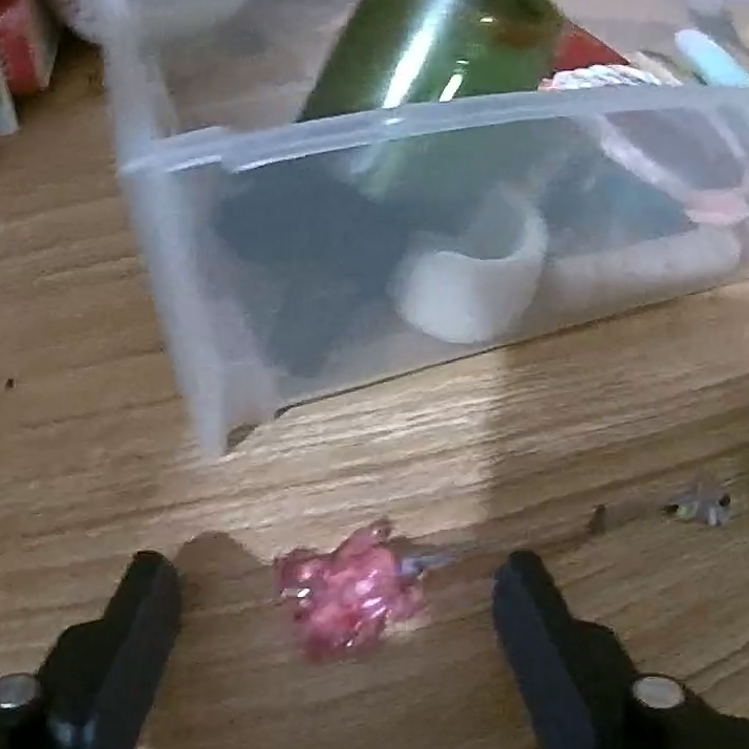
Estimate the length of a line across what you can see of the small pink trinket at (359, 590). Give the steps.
True span ≈ 2.8 cm
Endpoints: (292, 614), (424, 568)
Apparent span = √((424 − 292)² + (614 − 568)²) = 140 px
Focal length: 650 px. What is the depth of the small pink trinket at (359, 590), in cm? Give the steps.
Distance = focal length × true span ÷ apparent span = 650 × 2.8 ÷ 140 = 13.0 cm
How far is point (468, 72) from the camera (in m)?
0.103
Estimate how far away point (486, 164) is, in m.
0.101
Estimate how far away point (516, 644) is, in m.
0.100
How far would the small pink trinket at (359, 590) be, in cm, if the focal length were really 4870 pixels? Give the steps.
Distance = focal length × true span ÷ apparent span = 4870 × 2.8 ÷ 140 = 97.4 cm
